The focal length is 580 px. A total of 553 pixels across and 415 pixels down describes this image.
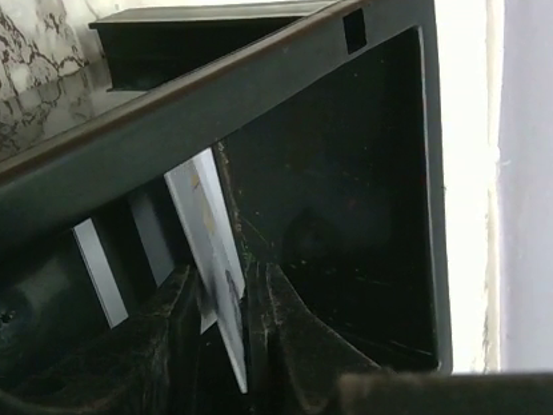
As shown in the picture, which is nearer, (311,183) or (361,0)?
(361,0)

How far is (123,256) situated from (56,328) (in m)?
0.03

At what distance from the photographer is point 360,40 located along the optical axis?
10.8 cm

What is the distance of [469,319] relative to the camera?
0.43m

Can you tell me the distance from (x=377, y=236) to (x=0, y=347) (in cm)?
10.4

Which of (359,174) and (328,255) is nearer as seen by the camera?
(359,174)

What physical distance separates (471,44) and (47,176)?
0.33 metres

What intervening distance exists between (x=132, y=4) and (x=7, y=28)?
3.8 cm

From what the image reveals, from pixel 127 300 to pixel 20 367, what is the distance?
34mm

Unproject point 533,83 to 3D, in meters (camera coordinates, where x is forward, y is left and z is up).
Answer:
(0.396, -0.174, 0.084)

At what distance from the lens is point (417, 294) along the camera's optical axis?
16.5cm

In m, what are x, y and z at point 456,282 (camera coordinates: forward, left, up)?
(0.395, -0.121, -0.050)

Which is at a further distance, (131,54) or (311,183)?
(311,183)

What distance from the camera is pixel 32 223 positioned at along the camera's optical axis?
6.3 cm

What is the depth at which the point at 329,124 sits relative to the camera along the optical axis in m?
0.16

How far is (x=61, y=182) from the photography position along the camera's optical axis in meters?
0.07

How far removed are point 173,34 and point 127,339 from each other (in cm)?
6.9

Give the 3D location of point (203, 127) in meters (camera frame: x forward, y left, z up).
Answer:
(0.081, 0.010, 0.011)

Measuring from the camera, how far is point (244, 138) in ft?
0.60

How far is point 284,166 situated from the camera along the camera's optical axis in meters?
0.18

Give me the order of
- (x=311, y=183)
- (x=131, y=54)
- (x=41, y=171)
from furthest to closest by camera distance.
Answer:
(x=311, y=183), (x=131, y=54), (x=41, y=171)

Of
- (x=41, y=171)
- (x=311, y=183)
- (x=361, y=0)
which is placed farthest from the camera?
(x=311, y=183)

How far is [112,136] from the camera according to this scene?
2.73 inches
